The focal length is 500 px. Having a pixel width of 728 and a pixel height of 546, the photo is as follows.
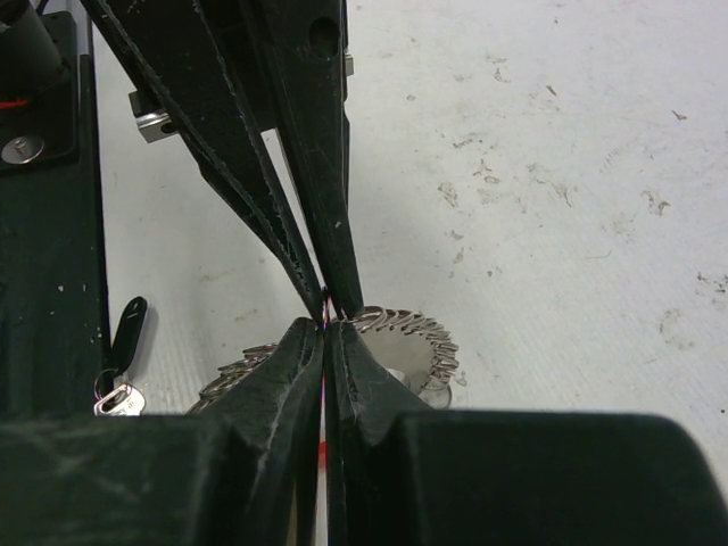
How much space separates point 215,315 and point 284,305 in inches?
1.60

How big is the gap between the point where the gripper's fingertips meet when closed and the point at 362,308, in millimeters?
14

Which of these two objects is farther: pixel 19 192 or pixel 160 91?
pixel 19 192

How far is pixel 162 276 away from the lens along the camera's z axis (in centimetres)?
29.6

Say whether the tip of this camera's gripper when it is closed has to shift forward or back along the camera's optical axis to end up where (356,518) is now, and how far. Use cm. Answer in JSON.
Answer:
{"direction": "back", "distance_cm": 8.8}

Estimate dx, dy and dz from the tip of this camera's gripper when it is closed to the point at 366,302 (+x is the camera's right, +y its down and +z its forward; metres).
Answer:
(0.014, -0.001, 0.141)

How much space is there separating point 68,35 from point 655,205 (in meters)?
0.490

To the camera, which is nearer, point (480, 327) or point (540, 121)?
point (480, 327)

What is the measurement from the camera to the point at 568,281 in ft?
0.980

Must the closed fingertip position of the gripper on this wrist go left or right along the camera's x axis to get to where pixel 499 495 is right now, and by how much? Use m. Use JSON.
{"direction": "right", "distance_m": 0.021}

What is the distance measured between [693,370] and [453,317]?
0.127 metres

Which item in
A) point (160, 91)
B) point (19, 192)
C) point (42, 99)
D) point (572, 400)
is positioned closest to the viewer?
point (160, 91)

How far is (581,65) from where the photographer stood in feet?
1.348

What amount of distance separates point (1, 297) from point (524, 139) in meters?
0.363

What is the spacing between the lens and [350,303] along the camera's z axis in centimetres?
14.5

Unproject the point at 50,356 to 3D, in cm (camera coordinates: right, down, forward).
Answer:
(-17.6, 4.7, 26.6)

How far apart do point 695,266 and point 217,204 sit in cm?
30.1

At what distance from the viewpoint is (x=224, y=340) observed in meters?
0.274

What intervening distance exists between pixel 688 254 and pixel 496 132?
0.483ft

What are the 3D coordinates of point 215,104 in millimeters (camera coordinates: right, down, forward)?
(-36, -41, 118)

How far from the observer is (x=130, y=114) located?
377 mm

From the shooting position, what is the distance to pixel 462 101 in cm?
38.6

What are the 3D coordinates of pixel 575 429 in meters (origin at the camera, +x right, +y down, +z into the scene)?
(0.014, 0.011, 0.034)

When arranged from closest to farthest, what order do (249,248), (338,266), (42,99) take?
(338,266), (249,248), (42,99)

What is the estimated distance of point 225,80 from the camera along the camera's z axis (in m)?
0.116

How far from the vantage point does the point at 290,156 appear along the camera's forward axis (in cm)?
13.0
